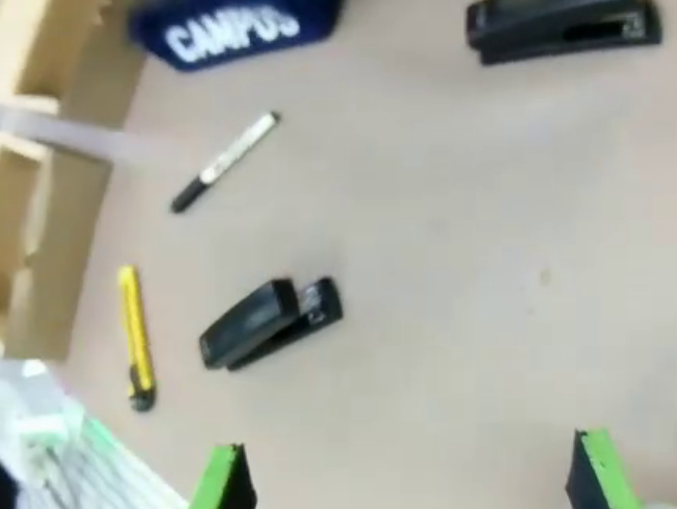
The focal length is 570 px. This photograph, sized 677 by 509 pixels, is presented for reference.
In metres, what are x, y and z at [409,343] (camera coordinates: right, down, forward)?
(0.045, 0.057, 0.363)

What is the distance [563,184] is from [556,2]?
10.6cm

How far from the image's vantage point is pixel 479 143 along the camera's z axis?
1.155 ft

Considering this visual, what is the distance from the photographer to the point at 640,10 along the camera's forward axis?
0.928ft

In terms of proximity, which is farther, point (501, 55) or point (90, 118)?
point (90, 118)

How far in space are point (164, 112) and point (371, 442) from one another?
0.397m

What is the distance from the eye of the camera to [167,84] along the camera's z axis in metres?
0.574

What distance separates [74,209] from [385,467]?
442mm

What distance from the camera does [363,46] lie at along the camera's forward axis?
422 mm

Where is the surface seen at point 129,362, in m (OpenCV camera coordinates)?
(-0.213, 0.105, 0.546)

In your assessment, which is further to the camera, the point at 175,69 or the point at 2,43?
the point at 2,43

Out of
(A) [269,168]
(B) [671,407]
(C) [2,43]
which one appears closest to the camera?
(B) [671,407]

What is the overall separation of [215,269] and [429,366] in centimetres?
21.7

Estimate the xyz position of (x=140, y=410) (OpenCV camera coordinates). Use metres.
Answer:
(-0.193, 0.147, 0.517)

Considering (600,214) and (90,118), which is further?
(90,118)

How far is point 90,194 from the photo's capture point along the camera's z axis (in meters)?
0.602

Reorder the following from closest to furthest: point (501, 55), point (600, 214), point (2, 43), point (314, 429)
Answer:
point (600, 214) < point (501, 55) < point (314, 429) < point (2, 43)

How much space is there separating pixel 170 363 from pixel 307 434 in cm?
17.1

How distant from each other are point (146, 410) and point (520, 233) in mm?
385

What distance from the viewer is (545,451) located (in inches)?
11.74

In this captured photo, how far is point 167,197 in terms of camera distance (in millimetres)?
541

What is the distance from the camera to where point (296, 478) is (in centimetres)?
40.3

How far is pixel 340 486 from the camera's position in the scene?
379mm
